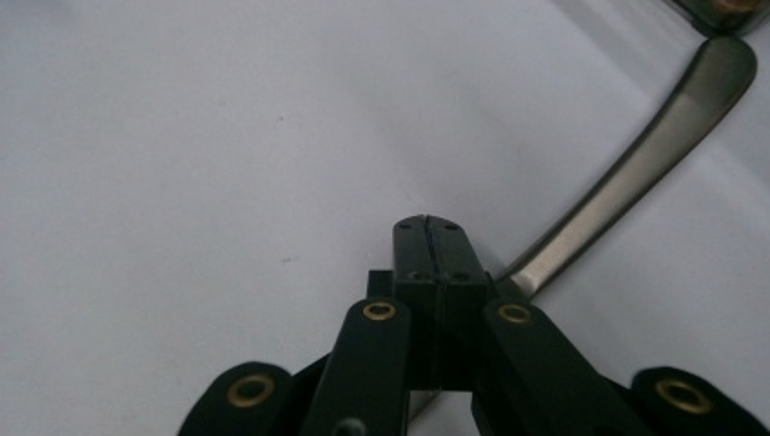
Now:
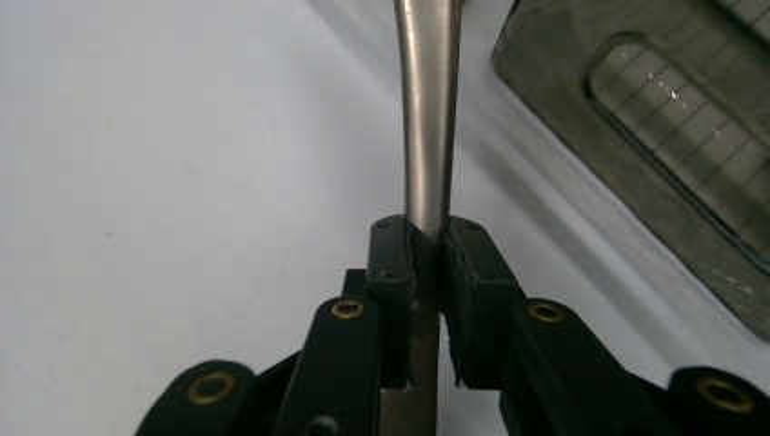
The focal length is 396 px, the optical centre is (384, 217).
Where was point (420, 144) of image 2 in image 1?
moved
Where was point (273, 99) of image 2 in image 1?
[517, 112]
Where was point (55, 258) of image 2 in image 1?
[214, 285]
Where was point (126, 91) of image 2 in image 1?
[324, 85]
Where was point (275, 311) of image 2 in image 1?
hidden
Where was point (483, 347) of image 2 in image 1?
on the gripper
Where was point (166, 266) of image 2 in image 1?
hidden
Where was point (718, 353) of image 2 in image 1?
out of view
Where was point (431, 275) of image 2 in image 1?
moved
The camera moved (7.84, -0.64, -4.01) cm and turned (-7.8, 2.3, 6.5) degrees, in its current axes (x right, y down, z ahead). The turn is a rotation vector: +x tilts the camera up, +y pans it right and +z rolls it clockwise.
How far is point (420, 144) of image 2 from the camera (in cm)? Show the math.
Match in image 1: it moved, so can't triangulate
Depth ≈ 8.7 cm
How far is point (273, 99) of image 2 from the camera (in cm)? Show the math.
Match in image 1: (517, 112)
Lens distortion: small
Without the rotation = (517, 112) rotated by (7.8, -2.3, -6.5) degrees = (489, 39)
Parallax in x = 489 - 273 = 216 px
Pixels from centre = 489 - 384 = 105 px
Depth = (focal length · move right - pixels from centre · move ahead) / parallax = (396 · 7.84 - 105 · (-4.01)) / 216 = (3104.64 - (-421.05)) / 216 = 3525.69 / 216 = 16.3 cm
